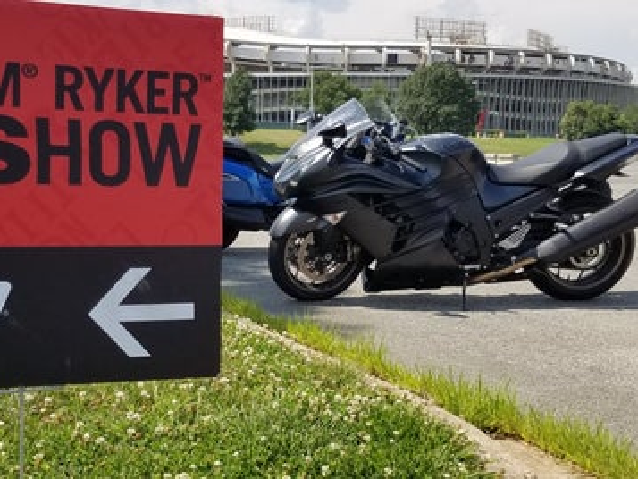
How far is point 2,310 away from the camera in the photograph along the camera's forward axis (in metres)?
2.26

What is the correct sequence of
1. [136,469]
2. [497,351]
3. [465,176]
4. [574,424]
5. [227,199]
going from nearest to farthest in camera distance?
[136,469]
[574,424]
[497,351]
[465,176]
[227,199]

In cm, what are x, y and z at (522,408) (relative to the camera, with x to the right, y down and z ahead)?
(86, 72, 387)

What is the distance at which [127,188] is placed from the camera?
2324 mm

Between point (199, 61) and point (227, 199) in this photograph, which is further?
point (227, 199)

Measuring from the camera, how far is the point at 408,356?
15.8ft

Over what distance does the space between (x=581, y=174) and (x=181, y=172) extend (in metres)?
4.51

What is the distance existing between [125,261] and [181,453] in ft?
3.20

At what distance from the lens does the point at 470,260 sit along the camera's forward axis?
6.10 meters

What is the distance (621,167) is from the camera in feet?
21.6

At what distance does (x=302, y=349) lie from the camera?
4.61 metres

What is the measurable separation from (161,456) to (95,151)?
1.21 meters

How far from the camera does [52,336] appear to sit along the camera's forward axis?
2.31 meters

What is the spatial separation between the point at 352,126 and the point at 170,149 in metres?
3.77

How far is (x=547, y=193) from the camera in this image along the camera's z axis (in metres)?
6.31

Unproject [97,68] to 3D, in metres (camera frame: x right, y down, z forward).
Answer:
(-0.57, -0.44, 2.27)

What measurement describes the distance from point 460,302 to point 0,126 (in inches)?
185

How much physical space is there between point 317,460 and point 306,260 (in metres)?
3.20

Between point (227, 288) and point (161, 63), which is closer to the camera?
point (161, 63)

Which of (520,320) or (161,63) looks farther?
(520,320)

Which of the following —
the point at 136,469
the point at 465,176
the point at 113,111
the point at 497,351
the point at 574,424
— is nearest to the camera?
the point at 113,111

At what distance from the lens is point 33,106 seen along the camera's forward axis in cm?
221

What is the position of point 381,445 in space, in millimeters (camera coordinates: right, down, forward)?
(216, 718, 3143)
